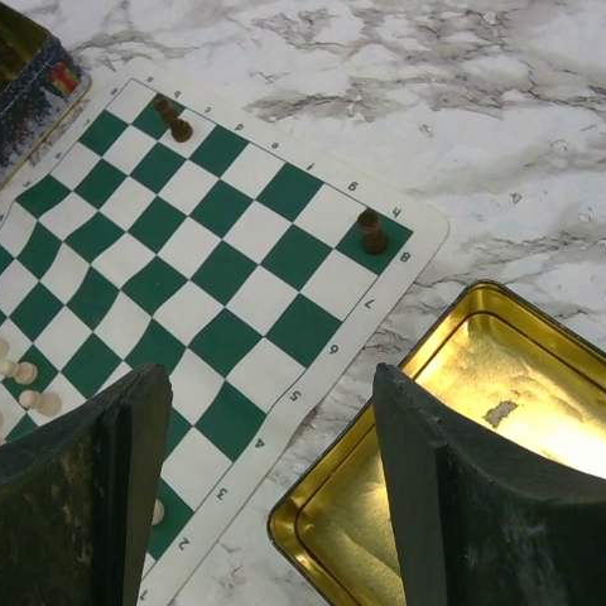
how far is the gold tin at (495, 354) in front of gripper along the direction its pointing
0.096 m
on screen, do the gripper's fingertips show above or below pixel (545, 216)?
Below
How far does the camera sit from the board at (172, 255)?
0.400 m
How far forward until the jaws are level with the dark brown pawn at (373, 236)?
0.167 m
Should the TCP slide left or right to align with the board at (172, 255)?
Left
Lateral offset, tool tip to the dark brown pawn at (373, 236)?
Right: 0.057 m
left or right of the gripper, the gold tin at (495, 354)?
Right
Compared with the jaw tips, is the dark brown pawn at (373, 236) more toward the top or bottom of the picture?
Top
